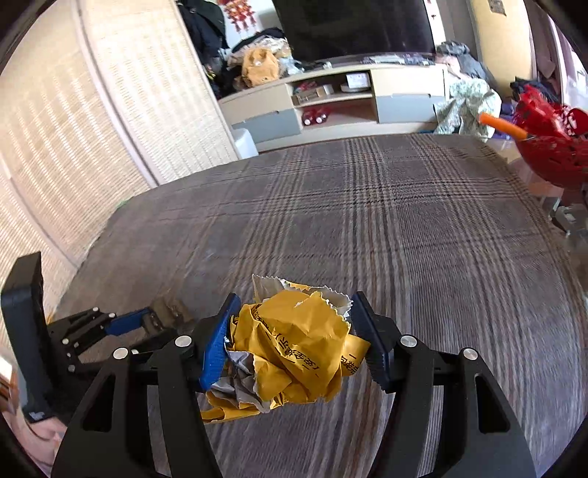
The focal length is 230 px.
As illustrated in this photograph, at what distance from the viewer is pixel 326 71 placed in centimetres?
104.3

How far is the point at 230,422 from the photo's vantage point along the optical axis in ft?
0.428

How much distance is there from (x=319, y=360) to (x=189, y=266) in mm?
239

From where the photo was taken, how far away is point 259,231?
0.275m

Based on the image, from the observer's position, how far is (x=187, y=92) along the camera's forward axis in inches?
28.49

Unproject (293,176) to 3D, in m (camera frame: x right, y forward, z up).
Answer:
(0.000, 0.345, 0.102)

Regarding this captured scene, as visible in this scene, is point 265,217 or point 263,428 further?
point 265,217

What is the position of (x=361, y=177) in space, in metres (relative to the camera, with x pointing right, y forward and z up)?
(0.094, 0.297, 0.091)

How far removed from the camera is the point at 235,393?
81 mm

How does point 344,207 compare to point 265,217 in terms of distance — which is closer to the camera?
point 344,207

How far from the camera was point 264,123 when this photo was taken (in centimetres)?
132.0

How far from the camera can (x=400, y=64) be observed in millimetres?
863

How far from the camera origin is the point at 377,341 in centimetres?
7.7

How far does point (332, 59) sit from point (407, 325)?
5.610 feet

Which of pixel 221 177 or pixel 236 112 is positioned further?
pixel 236 112

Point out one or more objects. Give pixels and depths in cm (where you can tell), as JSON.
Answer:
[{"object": "dark television", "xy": [352, 26]}, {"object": "plaid carpet", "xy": [367, 220], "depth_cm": 23.8}, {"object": "low TV cabinet", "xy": [330, 99], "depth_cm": 117.9}]

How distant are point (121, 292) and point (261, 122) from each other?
1.353m

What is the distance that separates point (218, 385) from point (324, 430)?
0.301ft
